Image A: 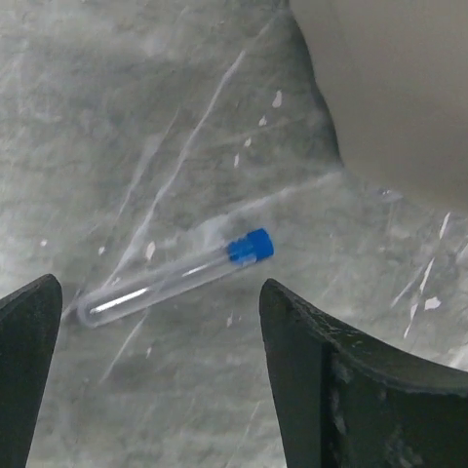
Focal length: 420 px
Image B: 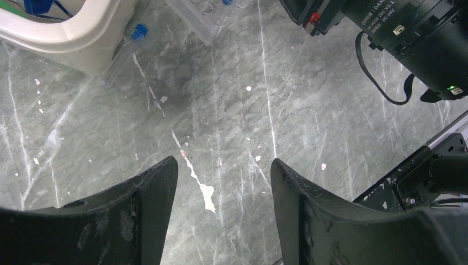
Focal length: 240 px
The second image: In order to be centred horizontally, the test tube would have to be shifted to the right.
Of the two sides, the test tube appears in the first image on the left.
